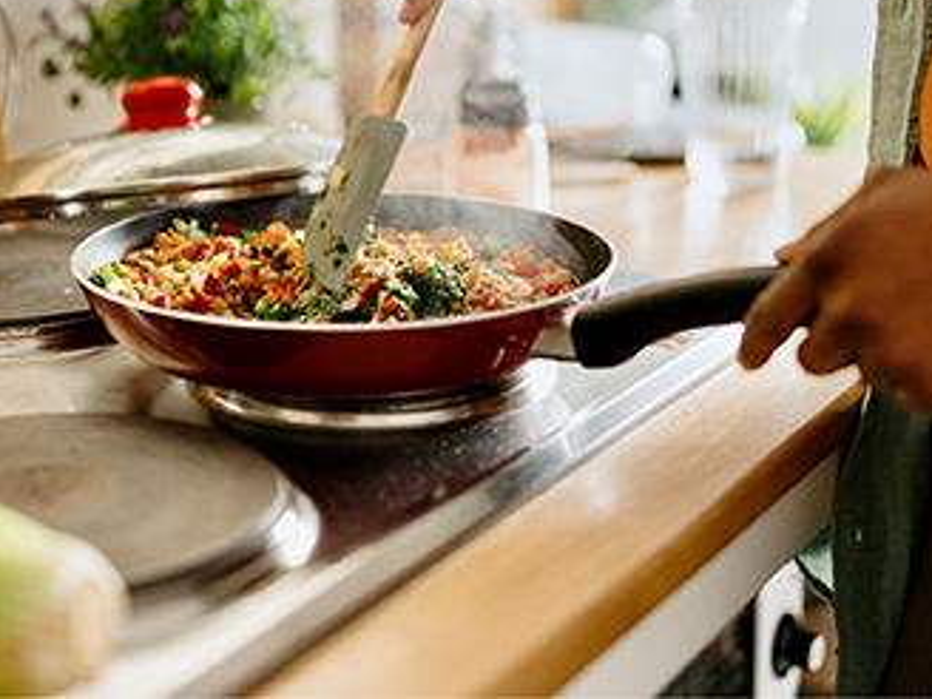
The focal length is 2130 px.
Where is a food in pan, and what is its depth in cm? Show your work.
Pixel: (370, 279)
Edge pixels: (92, 274), (575, 279)
Span in the image = sqrt((575 - 92)**2 + (279 - 274)**2) = 483 px
Physical span ~ 24.8 cm
Depth = focal length * physical span / span in the image = 2130 * 24.8 / 483 = 109.4 cm
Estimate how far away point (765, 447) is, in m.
1.02
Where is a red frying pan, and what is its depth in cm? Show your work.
Pixel: (407, 342)
Edge pixels: (100, 313), (765, 285)
Span in the image = sqrt((765 - 100)**2 + (313 - 285)**2) = 666 px
Physical span ~ 30.8 cm
Depth = focal length * physical span / span in the image = 2130 * 30.8 / 666 = 98.5 cm
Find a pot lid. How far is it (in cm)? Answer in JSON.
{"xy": [154, 171], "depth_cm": 120.0}
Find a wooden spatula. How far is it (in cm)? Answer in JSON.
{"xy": [370, 149], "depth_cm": 107.3}
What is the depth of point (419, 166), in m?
1.53
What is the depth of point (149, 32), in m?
1.44
